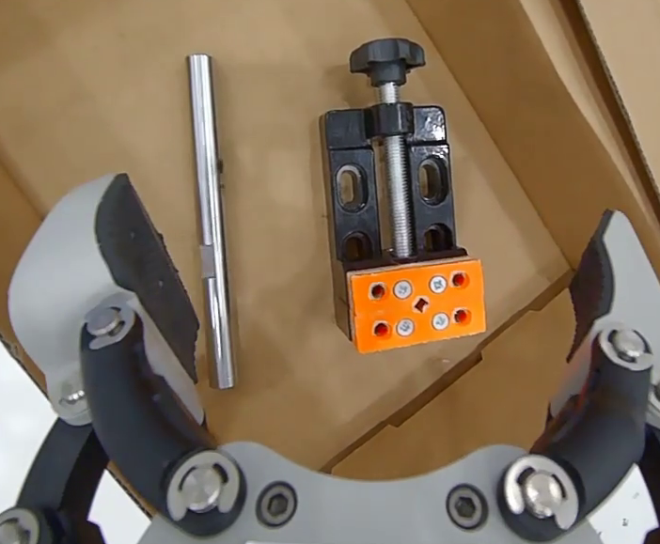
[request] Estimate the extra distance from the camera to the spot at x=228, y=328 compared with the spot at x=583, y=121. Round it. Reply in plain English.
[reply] Compared with the spot at x=583, y=121, the spot at x=228, y=328 is farther from the lens by 6 cm.
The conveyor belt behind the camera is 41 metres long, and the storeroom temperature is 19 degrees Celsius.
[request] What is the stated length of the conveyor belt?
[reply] The conveyor belt is stated to be 41 metres long.
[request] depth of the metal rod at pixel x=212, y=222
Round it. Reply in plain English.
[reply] The depth of the metal rod at pixel x=212, y=222 is 21 cm.
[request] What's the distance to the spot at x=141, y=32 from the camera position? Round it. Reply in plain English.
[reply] In camera coordinates, the spot at x=141, y=32 has a depth of 20 cm.
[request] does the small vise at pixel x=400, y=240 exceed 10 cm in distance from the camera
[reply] yep
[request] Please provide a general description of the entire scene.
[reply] A gripper with two open fingers is positioned above a cardboard box. Inside the box lie a shiny metal rod and a black vise-like device with a knob, a threaded screw and an orange plate.
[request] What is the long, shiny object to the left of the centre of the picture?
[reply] A metal rod
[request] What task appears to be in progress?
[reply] Picking items from a box
